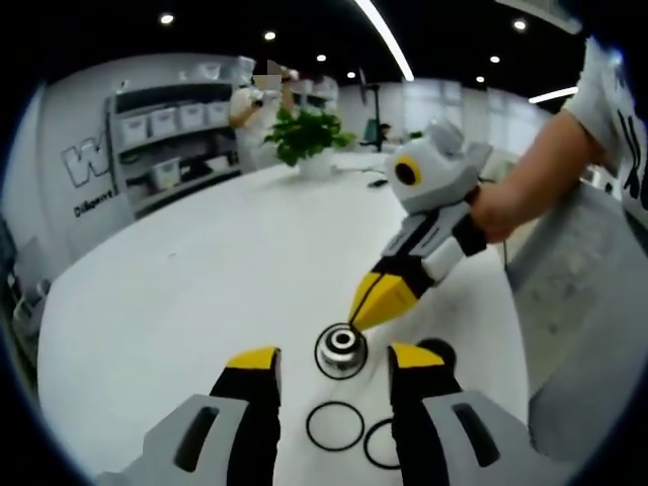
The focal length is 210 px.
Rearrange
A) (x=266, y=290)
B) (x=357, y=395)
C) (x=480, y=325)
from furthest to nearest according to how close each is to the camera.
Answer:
(x=266, y=290) → (x=480, y=325) → (x=357, y=395)

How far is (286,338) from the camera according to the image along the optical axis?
0.198 m

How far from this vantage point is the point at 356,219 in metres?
0.447

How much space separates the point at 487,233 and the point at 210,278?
36.6 cm

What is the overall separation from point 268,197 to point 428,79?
18.305 ft

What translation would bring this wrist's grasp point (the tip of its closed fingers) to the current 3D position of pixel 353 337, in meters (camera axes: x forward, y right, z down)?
(0.059, 0.015, 0.017)

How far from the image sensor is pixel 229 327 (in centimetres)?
20.9

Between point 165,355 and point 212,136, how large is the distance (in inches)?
117.67

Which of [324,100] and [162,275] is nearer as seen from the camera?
[162,275]

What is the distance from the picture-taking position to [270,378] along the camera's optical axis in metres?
0.076

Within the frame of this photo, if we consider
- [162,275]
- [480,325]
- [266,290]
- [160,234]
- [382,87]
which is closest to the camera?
[480,325]

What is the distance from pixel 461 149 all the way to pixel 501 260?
236mm

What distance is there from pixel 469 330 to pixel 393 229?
0.247 meters

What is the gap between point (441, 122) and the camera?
0.150m

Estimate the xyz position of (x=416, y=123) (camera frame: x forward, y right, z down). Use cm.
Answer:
(430.1, 205.2, -307.1)

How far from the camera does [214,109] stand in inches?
65.25

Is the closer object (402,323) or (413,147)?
(413,147)

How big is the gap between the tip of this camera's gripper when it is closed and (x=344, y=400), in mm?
65

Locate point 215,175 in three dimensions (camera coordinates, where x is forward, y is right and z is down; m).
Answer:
(2.023, -1.284, -0.811)

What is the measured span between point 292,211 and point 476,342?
0.467 meters

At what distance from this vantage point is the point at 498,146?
3551 mm

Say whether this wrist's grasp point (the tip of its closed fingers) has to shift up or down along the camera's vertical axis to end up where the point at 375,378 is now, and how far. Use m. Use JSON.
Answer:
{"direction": "down", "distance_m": 0.050}

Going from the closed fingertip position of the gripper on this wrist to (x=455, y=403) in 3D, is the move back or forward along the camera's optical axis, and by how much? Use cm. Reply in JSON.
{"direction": "back", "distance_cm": 6.7}

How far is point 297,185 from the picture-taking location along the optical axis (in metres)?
0.773

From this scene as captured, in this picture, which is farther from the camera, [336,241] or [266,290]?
[336,241]

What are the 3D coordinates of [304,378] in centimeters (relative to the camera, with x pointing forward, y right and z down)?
(15.9, -2.4, 10.9)

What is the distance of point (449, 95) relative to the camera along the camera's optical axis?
3612mm
